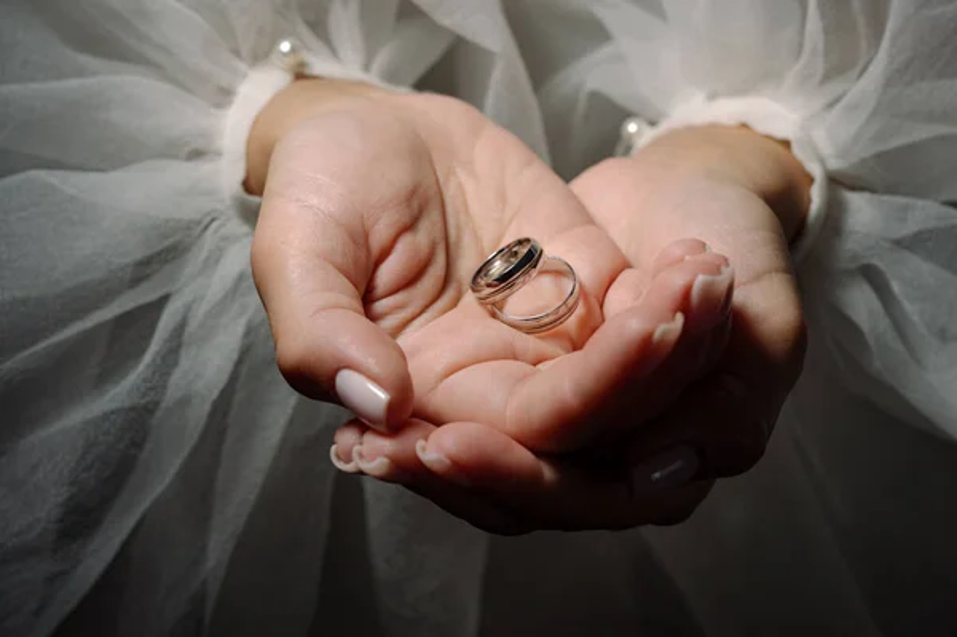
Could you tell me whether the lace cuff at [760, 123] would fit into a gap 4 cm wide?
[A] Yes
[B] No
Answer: [B]
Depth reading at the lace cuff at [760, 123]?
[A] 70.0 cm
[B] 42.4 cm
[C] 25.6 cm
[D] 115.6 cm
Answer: [B]
